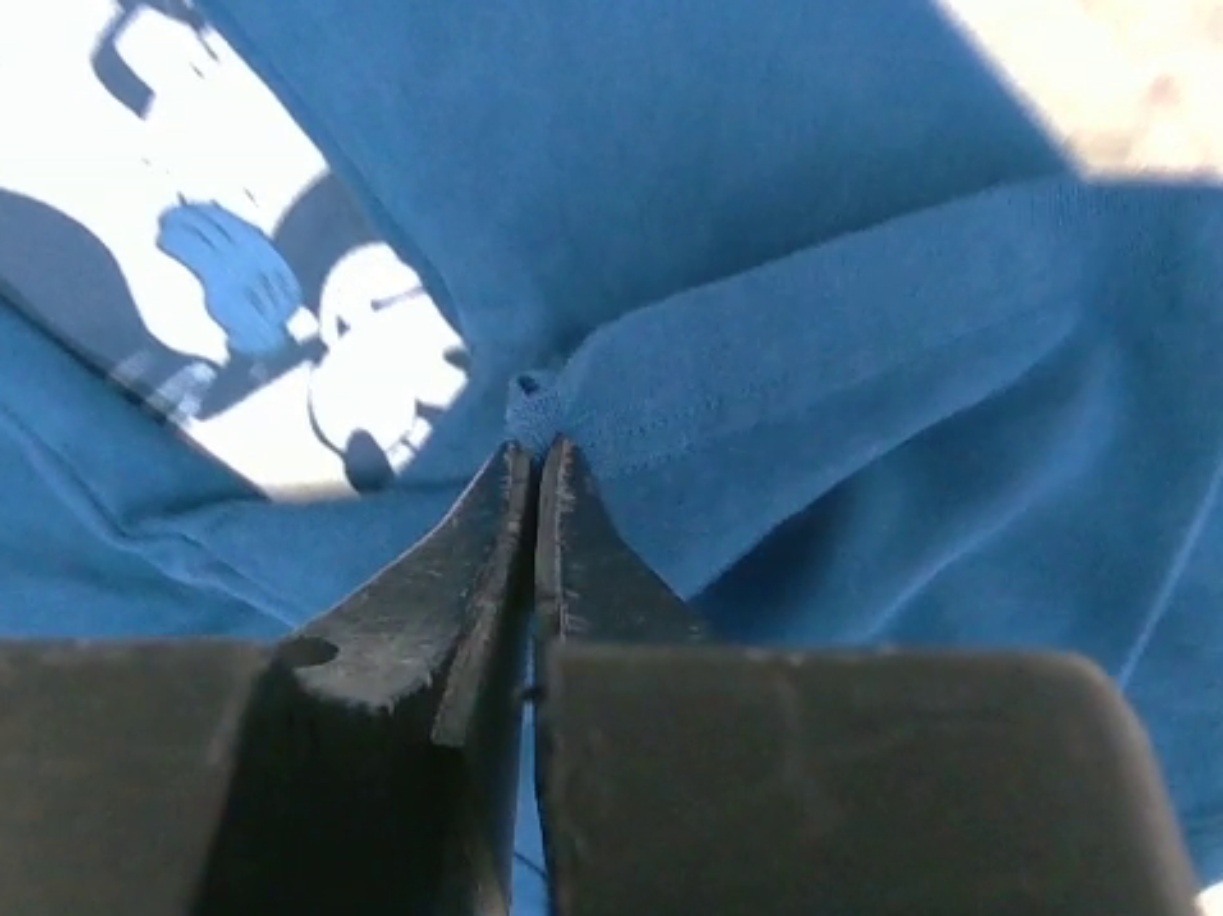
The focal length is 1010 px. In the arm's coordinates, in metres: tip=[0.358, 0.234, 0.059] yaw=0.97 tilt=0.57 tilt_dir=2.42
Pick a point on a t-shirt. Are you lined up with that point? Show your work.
T-shirt: pixel (894, 379)
Where the gripper would land: (534, 413)
Error right in the image ≈ 0.063 m
Error up in the image ≈ 0.004 m
Image right, in the arm's axes = (cos(yaw), sin(yaw)) = (cos(0.97), sin(0.97)) = (0.565, 0.825)
Image up, in the arm's axes = (-sin(yaw), cos(yaw)) = (-0.825, 0.565)
Move = error right × image right + error up × image up = 0.063 × (0.565, 0.825) + 0.004 × (-0.825, 0.565) = (0.032, 0.054) m
Target = tip + move = (0.358, 0.234) + (0.032, 0.054) = (0.390, 0.288) m
Distance to move = √(0.032² + 0.054²) = 0.063 m
Lined up (within 0.02 m)? 0.063 ≥ 0.02, so no
